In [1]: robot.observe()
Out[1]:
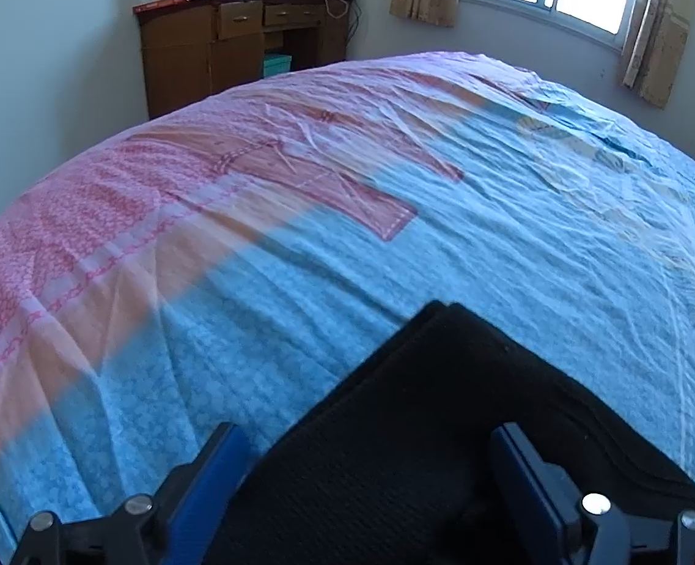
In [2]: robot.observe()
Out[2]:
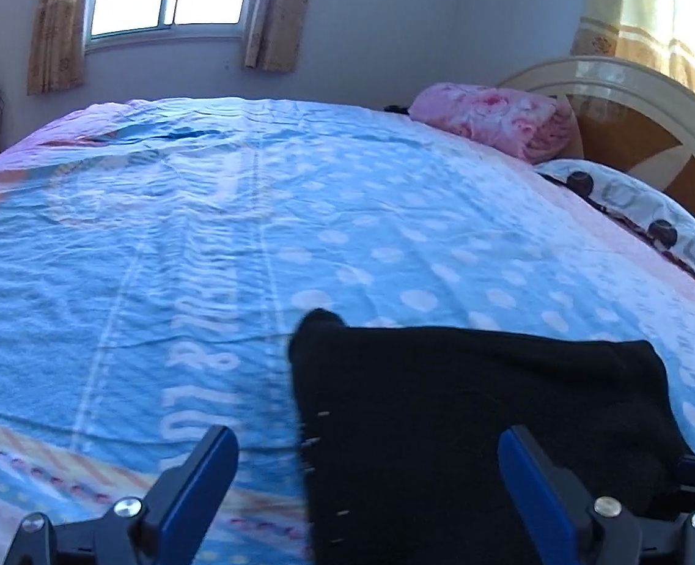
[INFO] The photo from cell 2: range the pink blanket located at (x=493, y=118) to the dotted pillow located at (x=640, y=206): 593 millimeters.
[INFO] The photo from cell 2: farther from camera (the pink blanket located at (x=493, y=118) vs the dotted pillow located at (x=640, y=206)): The pink blanket.
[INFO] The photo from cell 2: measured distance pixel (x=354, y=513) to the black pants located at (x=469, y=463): 57 millimeters.
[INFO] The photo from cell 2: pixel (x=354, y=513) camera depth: 121 millimeters.
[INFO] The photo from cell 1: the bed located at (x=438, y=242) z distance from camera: 213 millimeters.
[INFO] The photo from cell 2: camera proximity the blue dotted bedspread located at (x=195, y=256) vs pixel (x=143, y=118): The blue dotted bedspread located at (x=195, y=256).
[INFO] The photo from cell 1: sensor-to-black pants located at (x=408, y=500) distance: 94 millimeters.
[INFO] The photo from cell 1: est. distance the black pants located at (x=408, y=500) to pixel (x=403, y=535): 11 millimeters.
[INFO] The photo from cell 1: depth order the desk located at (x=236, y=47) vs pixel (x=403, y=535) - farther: The desk located at (x=236, y=47).
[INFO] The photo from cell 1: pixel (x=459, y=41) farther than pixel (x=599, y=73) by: 308 millimeters.
